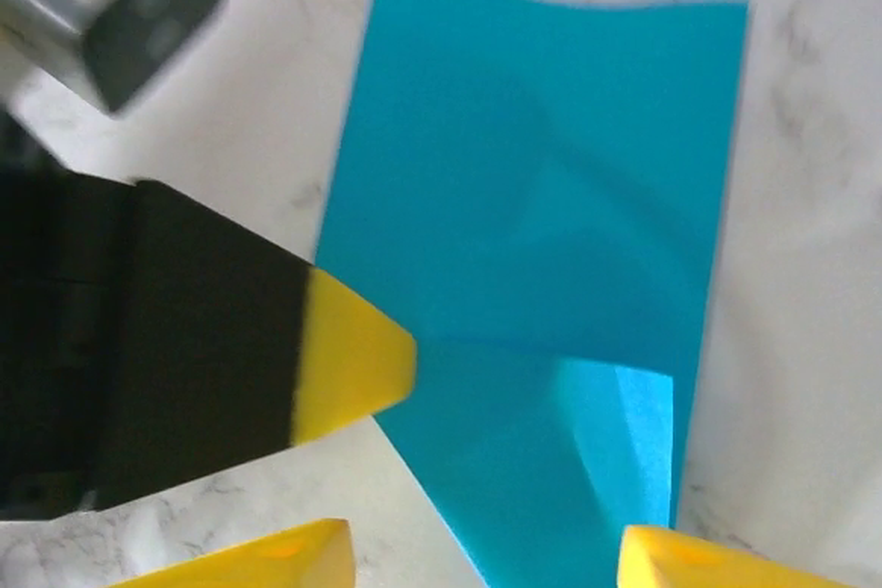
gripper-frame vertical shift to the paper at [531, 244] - Up: 1 in.
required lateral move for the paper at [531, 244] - Right.
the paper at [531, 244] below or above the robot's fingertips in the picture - Above.
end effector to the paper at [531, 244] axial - 4 in.
